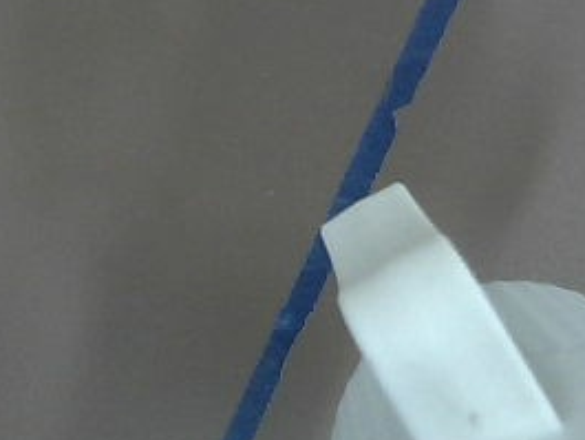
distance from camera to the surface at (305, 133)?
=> 32.4 cm
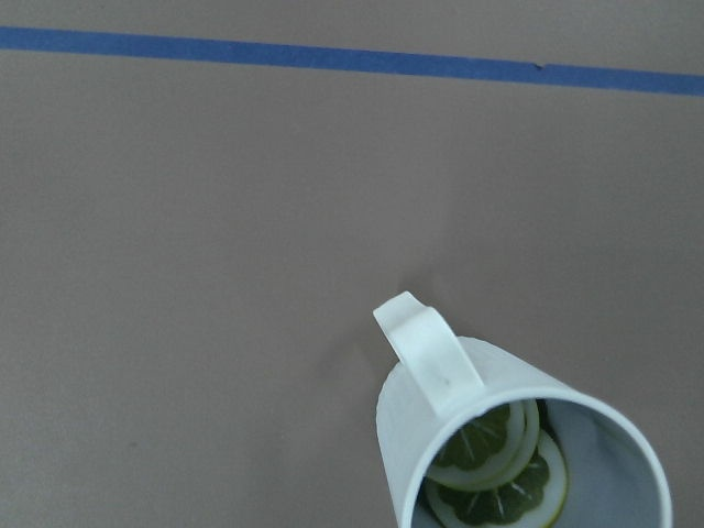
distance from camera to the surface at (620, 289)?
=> 23.9 cm
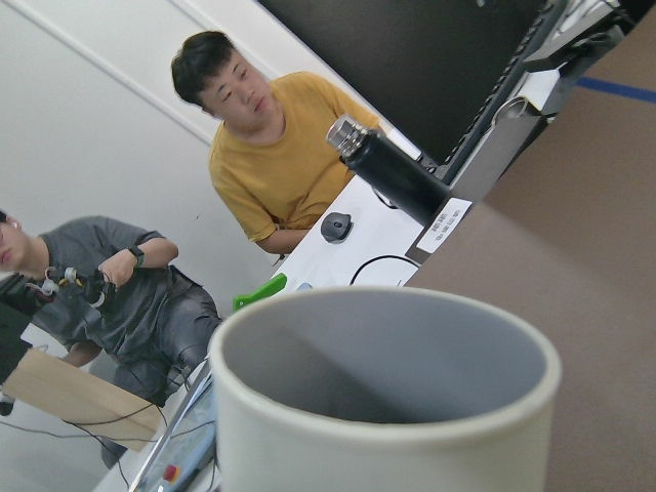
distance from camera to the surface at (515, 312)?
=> 37.9 cm
